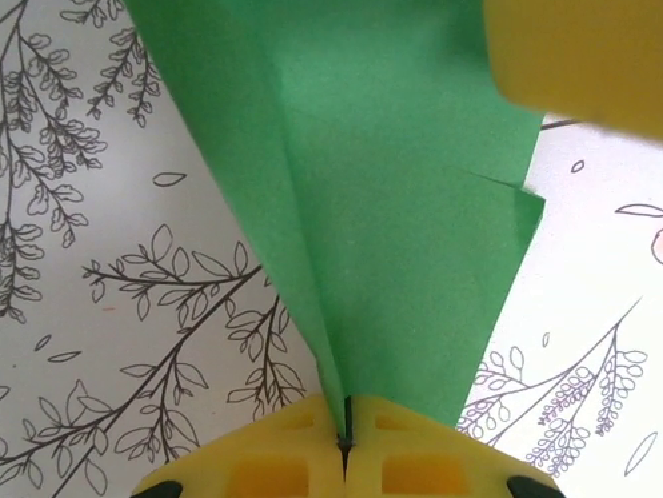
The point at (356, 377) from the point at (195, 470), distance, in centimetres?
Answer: Approximately 3.9 cm
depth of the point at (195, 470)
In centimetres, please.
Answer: Approximately 6.7 cm
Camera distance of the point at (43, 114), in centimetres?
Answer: Approximately 8.9 cm
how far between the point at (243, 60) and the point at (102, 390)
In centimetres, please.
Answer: Approximately 6.5 cm
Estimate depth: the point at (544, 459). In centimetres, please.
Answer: Approximately 10.6 cm
